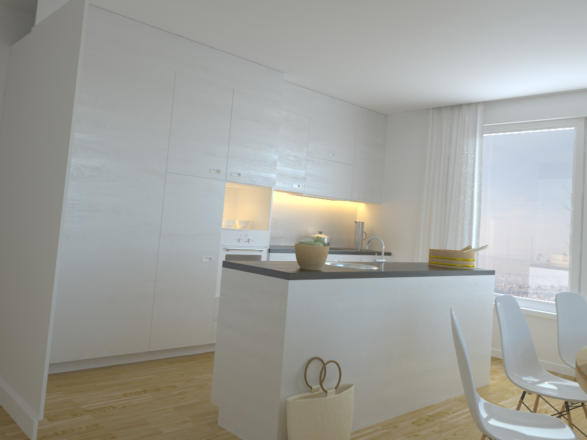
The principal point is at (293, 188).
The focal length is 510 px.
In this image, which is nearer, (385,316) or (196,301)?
(385,316)

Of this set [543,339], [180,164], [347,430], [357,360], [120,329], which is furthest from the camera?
[543,339]

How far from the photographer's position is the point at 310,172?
562 centimetres

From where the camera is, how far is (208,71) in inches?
175

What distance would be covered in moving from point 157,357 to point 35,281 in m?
1.65

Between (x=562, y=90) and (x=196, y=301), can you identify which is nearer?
(x=196, y=301)

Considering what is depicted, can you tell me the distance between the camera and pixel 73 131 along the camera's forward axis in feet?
8.94

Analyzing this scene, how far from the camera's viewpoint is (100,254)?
3.80m

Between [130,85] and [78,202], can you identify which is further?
[130,85]

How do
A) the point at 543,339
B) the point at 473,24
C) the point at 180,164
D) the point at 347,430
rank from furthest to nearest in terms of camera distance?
the point at 543,339 → the point at 180,164 → the point at 473,24 → the point at 347,430

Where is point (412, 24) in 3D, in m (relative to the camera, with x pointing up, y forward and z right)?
(1.18, 3.66, 0.86)

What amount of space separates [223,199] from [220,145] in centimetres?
48

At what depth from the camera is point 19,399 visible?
2850 millimetres

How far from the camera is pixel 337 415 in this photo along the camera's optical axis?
271 centimetres

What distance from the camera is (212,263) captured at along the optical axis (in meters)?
4.49

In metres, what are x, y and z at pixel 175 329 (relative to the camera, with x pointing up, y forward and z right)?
(-1.18, 4.24, -0.98)

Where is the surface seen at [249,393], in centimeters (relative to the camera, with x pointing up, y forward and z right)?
(-114, 280, -24)

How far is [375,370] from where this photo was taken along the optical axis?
318cm

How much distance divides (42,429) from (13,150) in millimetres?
1869

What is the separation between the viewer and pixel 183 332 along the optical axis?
14.1 ft

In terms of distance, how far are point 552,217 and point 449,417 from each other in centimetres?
261

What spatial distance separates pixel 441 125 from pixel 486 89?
89 cm

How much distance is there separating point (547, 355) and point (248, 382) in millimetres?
3447
